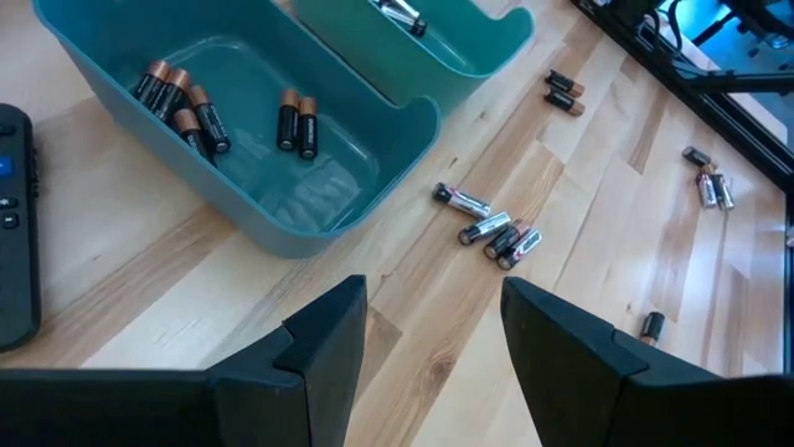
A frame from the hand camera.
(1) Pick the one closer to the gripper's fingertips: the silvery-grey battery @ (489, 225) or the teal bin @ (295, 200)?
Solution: the teal bin
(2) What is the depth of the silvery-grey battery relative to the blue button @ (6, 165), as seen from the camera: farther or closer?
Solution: farther
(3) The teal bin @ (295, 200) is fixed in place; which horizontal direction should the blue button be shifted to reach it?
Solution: right
